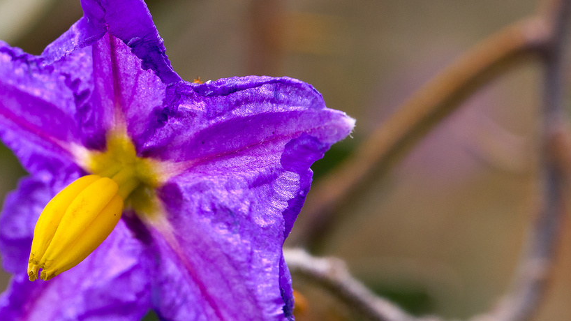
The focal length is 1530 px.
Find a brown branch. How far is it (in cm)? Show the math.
Position in the image: (417, 124)
Opposite edges: (297, 230), (535, 17)
Size in pixels = √((535 − 297)² + (230 − 17)²) = 319 px
Actual size ≈ 2.3 cm
Distance from the camera = focal length × actual size ÷ size in pixels = 1530 × 2.3 ÷ 319 = 11.0 cm
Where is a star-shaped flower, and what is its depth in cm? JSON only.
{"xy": [143, 189], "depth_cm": 9.2}
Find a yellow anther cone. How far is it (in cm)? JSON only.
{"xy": [74, 225], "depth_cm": 8.8}
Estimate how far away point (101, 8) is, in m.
0.09
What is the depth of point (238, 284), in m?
0.09
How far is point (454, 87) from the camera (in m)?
0.11
